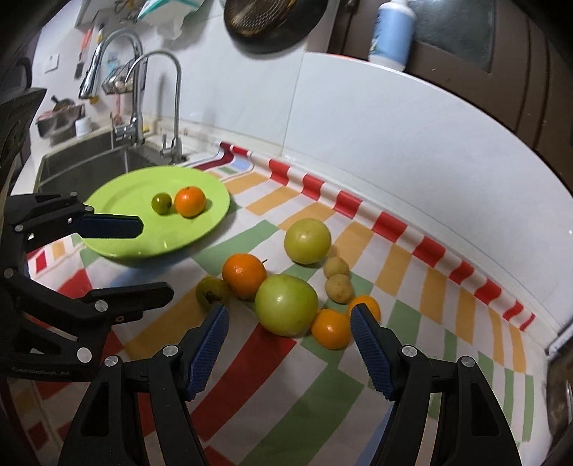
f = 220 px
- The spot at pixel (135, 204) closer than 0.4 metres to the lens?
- Yes
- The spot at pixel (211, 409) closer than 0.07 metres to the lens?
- No
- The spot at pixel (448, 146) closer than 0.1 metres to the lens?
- No
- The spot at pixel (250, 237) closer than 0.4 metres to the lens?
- Yes
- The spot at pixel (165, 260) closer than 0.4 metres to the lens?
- Yes
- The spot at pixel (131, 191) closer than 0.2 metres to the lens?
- No
